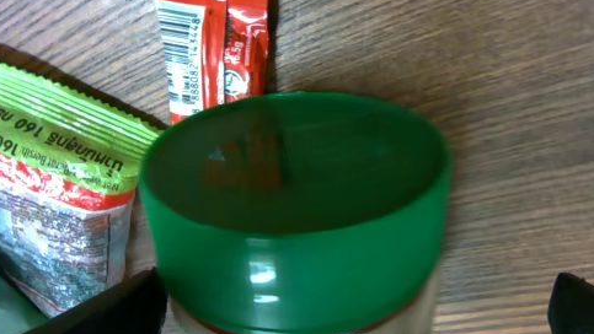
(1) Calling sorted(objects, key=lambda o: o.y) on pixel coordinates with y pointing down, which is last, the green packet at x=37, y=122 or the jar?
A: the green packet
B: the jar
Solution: B
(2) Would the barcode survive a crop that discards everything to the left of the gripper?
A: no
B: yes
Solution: A
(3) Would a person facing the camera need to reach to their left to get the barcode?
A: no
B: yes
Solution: A
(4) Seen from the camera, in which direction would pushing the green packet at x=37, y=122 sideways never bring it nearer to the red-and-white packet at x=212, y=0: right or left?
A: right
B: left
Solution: B
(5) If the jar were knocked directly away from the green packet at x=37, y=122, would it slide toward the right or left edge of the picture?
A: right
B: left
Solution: A
